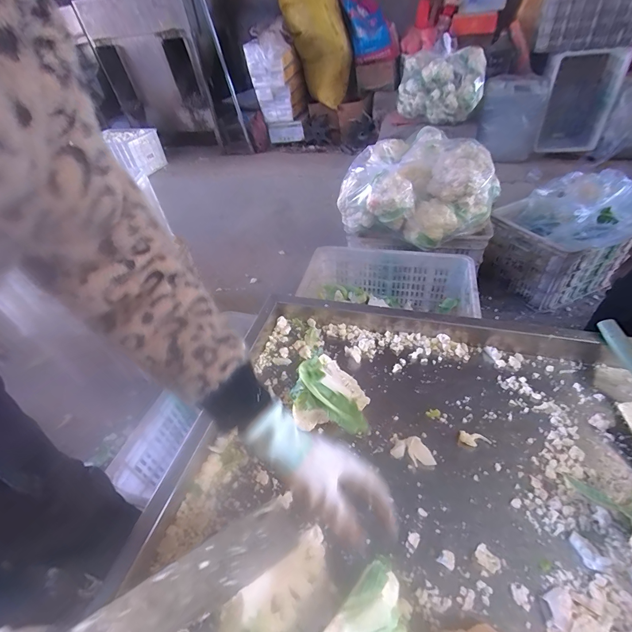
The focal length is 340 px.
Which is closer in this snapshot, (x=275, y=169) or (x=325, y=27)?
(x=325, y=27)

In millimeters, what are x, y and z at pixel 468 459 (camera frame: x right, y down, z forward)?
(226, 212, 501)

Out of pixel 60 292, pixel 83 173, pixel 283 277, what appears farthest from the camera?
pixel 283 277

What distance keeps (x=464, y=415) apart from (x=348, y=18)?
2094 millimetres

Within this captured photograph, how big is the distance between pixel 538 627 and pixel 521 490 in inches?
5.61

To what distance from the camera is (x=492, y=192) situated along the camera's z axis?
104.4 centimetres

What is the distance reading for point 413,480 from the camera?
0.489m

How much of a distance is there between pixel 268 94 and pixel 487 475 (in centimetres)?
225.8

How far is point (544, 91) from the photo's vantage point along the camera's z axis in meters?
1.293

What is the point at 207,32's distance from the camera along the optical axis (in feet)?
6.165

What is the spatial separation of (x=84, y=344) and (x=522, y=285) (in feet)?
4.881

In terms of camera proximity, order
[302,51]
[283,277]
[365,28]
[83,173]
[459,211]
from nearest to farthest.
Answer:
[83,173] < [459,211] < [283,277] < [365,28] < [302,51]

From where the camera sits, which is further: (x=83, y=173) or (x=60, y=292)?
(x=60, y=292)

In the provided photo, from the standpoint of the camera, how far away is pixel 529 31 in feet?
3.698

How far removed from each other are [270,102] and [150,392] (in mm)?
1828

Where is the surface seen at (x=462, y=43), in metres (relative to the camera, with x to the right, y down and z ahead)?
(0.586, -1.093, 1.356)

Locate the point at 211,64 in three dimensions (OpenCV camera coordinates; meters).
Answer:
(-0.626, -1.509, 2.032)

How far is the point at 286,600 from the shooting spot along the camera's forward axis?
34.9cm

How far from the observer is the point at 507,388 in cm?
57.4

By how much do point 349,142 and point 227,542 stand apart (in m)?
2.246

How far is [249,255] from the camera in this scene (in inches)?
64.24

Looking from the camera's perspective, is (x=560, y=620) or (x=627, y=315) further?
(x=627, y=315)

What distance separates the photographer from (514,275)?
1162mm
